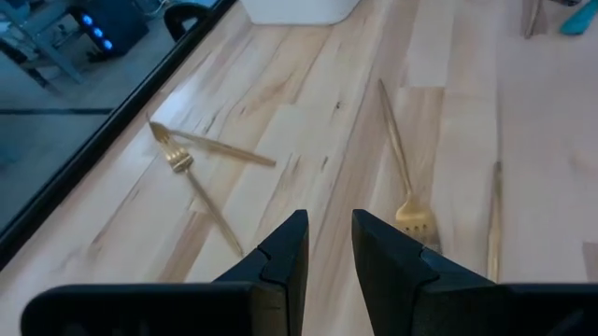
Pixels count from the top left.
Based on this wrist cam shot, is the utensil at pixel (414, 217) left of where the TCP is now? No.
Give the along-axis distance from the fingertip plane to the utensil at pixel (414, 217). 10.3 centimeters.
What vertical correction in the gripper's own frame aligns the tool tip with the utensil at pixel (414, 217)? 5.4 centimeters down.
